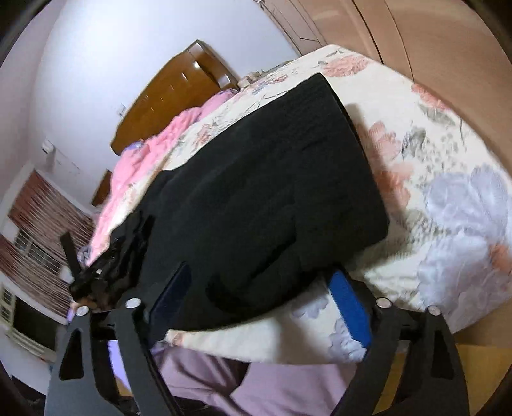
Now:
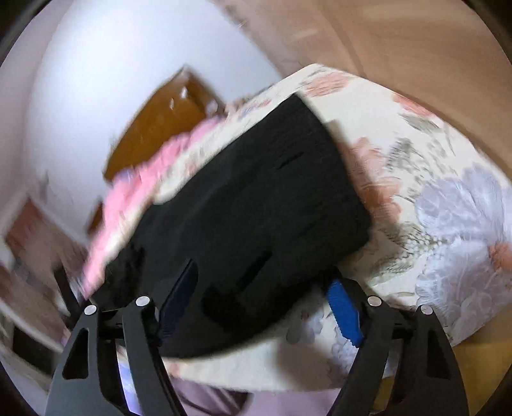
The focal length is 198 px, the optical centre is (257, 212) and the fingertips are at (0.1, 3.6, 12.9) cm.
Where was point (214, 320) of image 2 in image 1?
[217, 302]
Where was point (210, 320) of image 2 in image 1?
[213, 302]
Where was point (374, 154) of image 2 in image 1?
[389, 139]
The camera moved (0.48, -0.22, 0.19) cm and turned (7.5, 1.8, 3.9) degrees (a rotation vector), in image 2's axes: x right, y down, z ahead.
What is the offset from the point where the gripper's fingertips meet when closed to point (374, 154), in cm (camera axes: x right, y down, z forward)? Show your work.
In image 1: (389, 139)
Lens distortion: too large to triangulate
Depth by eye ≈ 14.0 cm
Right of the camera ≈ 9.8 cm
Down from the camera ≈ -4.9 cm
From the fingertips = (right, down, depth) - fingertips = (9.8, -4.9, 14.0) - (0.1, 3.6, 12.9) = (9.7, -8.5, 1.1) cm
Between the fingers? no
